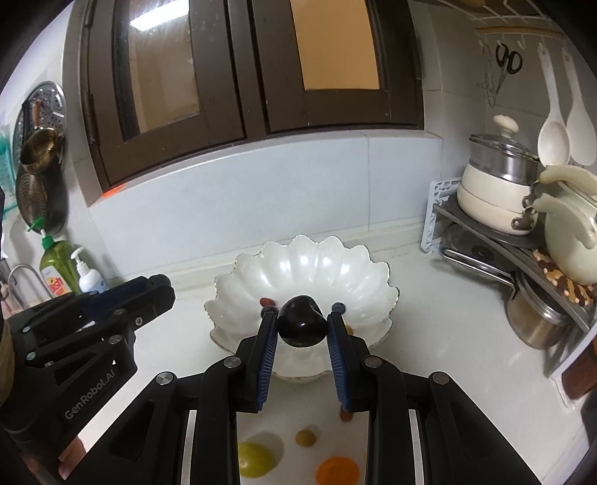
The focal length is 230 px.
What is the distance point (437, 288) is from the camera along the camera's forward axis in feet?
1.252

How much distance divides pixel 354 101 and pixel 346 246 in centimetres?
30.8

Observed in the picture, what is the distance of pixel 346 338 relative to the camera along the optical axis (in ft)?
0.315

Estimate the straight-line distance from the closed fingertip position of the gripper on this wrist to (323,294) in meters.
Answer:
0.276

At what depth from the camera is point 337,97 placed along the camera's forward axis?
0.375 m

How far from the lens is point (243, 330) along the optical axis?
0.338 m

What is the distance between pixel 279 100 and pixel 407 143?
0.863 ft

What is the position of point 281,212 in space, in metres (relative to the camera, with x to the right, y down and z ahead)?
(-0.039, -0.084, 0.427)

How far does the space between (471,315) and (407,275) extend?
154mm

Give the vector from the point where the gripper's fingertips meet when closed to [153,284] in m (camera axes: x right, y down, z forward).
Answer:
(-0.105, -0.017, 0.008)

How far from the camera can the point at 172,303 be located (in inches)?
5.64

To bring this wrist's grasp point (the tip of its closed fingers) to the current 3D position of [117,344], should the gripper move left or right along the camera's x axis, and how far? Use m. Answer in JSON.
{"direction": "left", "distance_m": 0.078}

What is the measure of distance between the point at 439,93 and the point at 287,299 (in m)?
0.534

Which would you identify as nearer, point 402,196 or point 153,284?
point 153,284

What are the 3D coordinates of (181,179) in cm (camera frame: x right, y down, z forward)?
(-21.4, -13.8, 35.4)

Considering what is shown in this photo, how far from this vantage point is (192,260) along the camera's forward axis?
0.448 metres

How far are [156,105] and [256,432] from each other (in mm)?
590

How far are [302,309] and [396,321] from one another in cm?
27.8

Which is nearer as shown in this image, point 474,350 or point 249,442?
point 249,442

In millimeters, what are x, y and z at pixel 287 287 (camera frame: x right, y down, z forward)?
(-27, 57, 427)

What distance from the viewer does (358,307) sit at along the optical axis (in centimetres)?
35.2

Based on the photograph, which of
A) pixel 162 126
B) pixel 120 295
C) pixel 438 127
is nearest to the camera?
pixel 120 295

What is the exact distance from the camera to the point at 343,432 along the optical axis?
0.213m

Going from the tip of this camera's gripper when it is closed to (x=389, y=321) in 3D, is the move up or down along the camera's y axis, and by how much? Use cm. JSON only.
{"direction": "down", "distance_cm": 4.4}

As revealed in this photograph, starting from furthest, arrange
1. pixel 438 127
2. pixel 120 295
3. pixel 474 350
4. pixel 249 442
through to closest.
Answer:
pixel 438 127
pixel 474 350
pixel 249 442
pixel 120 295

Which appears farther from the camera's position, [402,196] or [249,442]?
[402,196]

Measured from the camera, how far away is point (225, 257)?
1.493 ft
